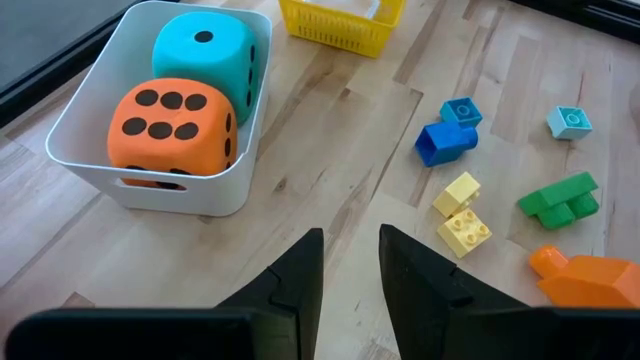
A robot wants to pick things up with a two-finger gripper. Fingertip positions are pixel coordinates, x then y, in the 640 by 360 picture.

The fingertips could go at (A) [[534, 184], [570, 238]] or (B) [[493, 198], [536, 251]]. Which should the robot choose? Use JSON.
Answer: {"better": "A", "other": "misses"}

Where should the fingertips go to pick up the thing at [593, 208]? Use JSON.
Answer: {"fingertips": [[539, 183], [576, 234]]}

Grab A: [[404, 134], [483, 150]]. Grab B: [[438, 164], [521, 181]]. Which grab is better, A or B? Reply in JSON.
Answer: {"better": "A", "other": "finger_hits_object"}

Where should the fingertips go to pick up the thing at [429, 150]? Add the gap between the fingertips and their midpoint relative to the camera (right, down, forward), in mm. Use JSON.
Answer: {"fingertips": [[432, 120], [457, 179]], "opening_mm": 78, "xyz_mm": [130, -37, 346]}

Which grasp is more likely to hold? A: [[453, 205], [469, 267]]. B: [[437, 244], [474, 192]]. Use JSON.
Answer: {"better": "B", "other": "finger_hits_object"}

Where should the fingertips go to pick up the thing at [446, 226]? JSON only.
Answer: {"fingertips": [[426, 223], [480, 216]]}

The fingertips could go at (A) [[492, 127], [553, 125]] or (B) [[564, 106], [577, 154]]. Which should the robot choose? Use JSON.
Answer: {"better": "B", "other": "finger_hits_object"}

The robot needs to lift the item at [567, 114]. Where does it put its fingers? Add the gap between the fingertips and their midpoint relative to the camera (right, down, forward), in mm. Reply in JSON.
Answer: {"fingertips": [[560, 104], [591, 155]], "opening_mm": 76, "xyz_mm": [299, -65, 379]}

